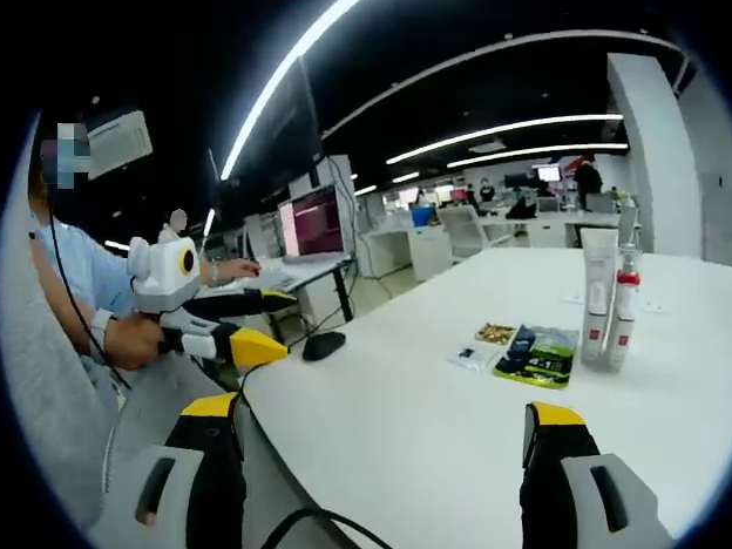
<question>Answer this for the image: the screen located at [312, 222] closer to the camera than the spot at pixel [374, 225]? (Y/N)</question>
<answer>Y</answer>
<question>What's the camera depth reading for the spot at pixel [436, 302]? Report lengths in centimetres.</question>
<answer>61.2</answer>
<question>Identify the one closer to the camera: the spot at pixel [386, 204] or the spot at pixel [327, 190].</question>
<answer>spot at pixel [327, 190]</answer>
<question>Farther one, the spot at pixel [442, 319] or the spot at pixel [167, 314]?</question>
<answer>spot at pixel [442, 319]</answer>
